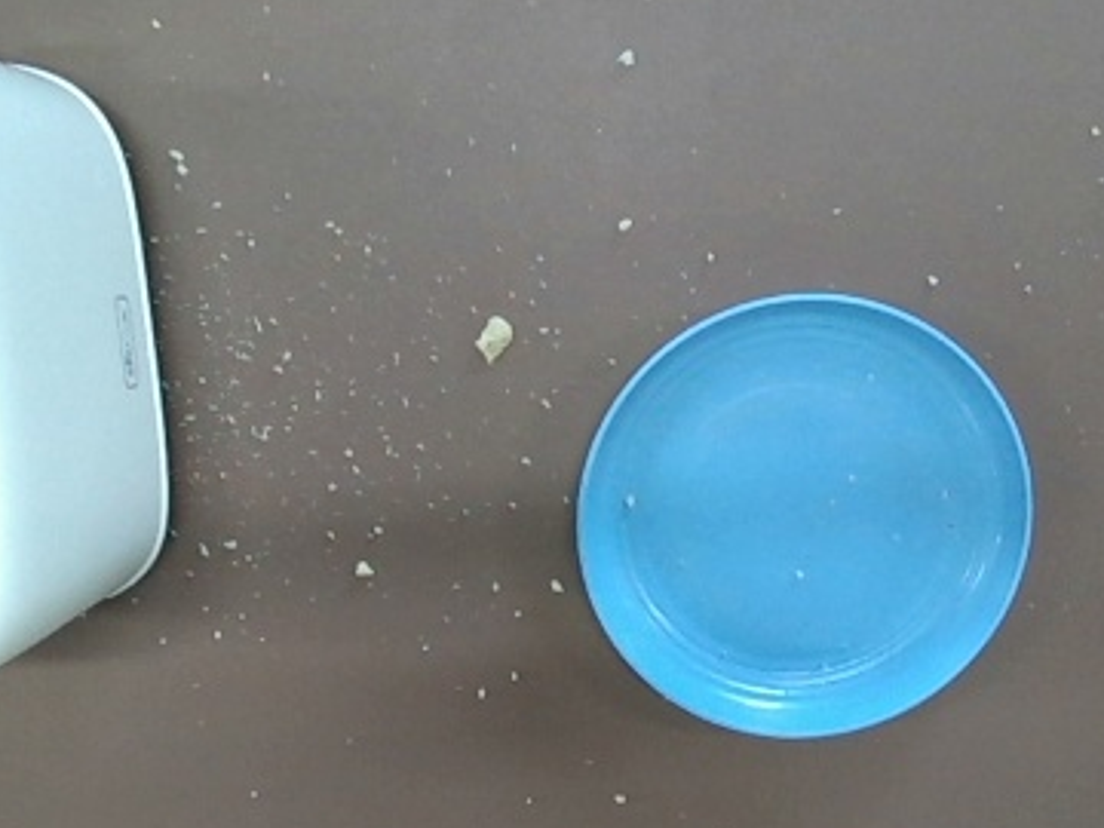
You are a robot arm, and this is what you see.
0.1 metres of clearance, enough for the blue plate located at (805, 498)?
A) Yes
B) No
B) No
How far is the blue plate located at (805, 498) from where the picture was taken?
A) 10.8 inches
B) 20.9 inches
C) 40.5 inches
B) 20.9 inches
